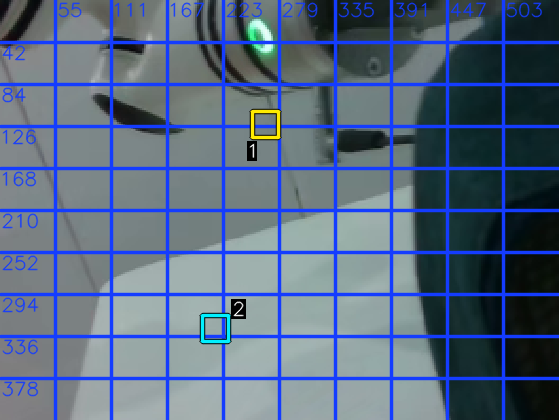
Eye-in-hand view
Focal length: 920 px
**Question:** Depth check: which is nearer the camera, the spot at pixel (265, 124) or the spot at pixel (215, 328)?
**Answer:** the spot at pixel (215, 328)

